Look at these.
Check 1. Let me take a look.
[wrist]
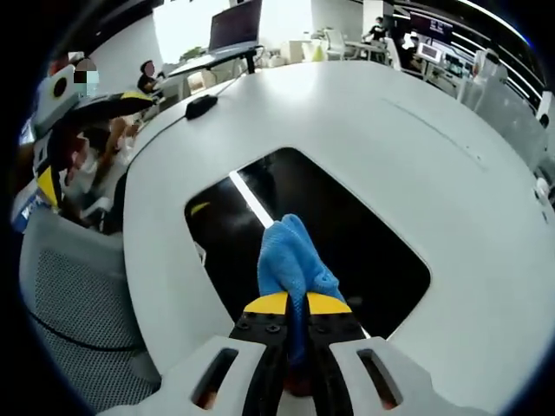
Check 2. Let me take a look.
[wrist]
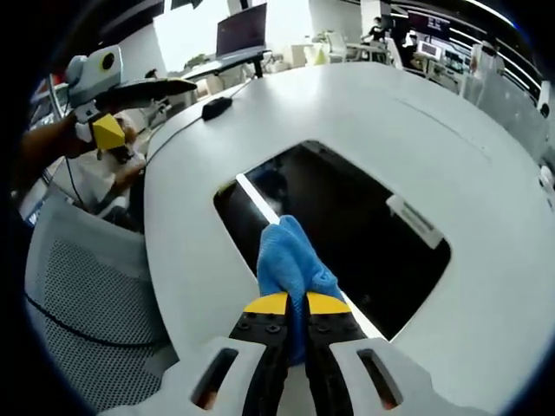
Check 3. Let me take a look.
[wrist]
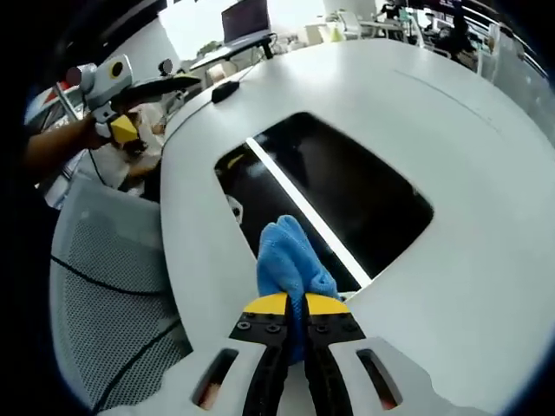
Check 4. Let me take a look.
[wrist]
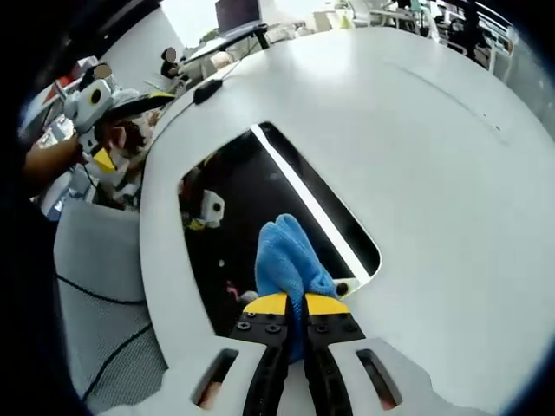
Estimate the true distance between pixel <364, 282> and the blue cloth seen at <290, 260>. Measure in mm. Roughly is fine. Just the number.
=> 58
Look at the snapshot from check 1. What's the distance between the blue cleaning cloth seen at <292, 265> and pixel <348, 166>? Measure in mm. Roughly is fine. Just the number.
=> 145
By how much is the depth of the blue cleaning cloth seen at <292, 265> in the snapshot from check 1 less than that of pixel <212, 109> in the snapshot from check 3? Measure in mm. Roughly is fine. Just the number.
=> 253
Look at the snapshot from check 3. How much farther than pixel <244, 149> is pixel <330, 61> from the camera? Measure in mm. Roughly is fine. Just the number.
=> 136
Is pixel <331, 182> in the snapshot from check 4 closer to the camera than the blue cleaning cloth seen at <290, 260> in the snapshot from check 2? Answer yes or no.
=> No.
